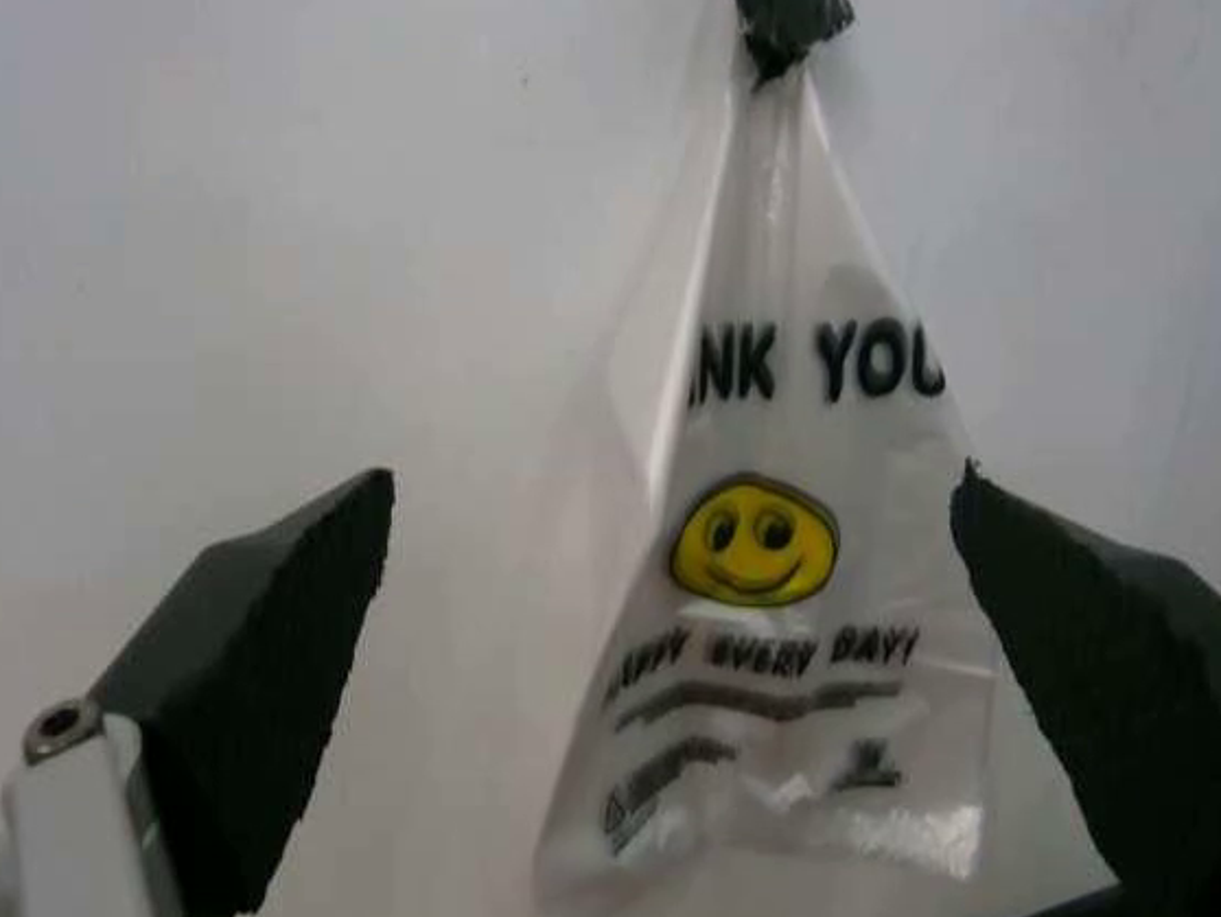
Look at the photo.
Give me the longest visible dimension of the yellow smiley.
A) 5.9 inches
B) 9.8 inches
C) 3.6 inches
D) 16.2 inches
C) 3.6 inches
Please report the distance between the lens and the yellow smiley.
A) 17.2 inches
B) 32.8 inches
A) 17.2 inches
